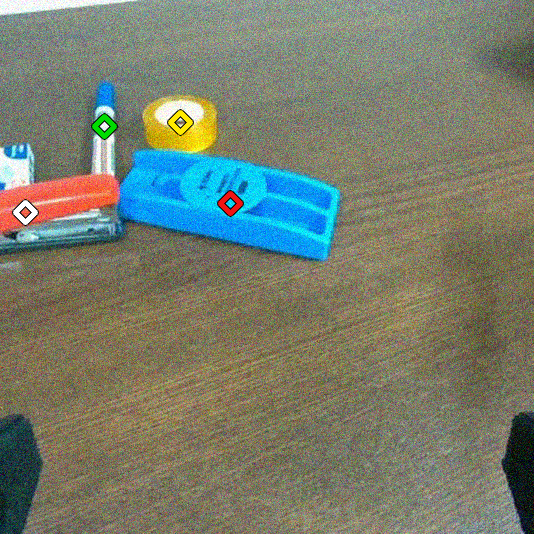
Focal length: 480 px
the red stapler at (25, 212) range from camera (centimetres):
27
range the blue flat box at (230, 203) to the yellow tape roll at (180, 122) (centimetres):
11
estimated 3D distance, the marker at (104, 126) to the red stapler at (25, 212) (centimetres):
11
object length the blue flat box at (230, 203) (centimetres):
13
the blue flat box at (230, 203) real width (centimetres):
5
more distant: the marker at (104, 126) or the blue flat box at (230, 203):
marker
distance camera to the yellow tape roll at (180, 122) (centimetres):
36
